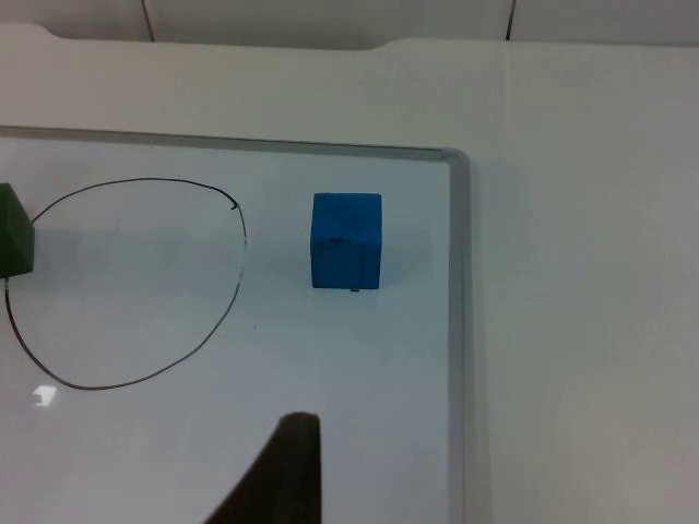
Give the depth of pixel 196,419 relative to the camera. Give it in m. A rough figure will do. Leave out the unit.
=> 0.42
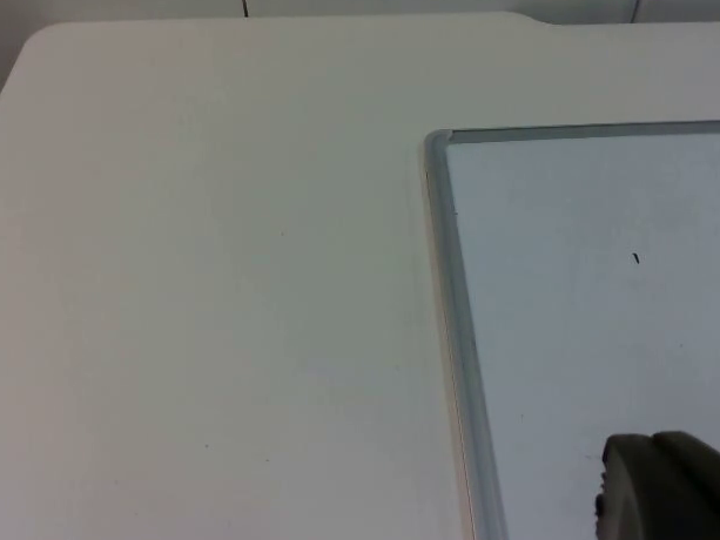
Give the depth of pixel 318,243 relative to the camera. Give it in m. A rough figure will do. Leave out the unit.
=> 0.52
